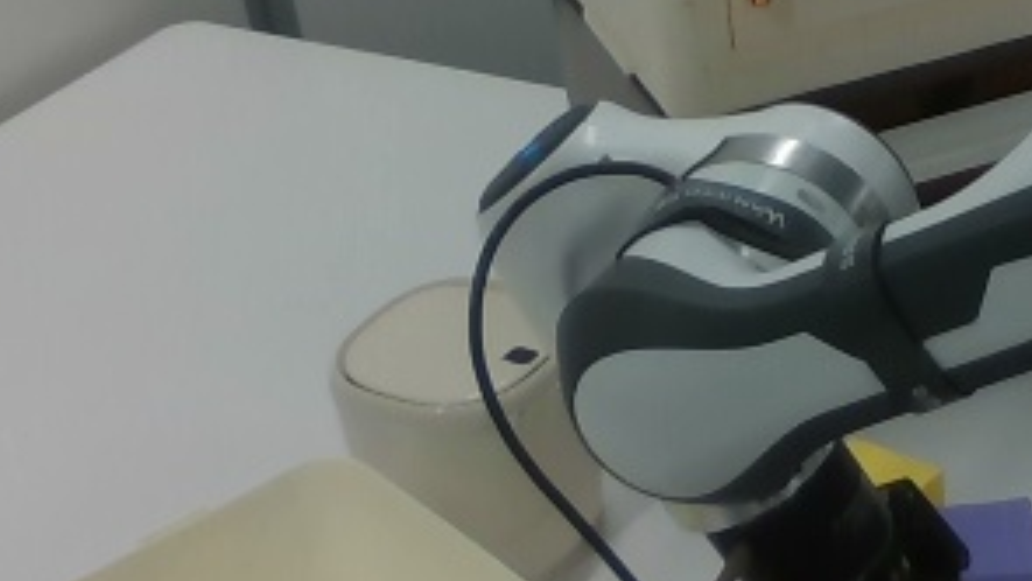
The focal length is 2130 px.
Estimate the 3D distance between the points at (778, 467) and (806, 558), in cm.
16.2
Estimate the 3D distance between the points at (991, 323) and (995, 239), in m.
0.03
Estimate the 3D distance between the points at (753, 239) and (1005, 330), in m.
0.12
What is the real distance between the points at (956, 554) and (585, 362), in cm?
31.7
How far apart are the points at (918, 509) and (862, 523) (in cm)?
8.4
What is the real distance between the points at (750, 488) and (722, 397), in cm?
4.9
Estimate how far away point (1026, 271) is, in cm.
68.0
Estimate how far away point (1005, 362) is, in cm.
70.5
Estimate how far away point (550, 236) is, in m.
0.85
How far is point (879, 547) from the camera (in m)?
0.93
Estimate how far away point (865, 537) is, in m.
0.92
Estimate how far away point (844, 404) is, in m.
0.73
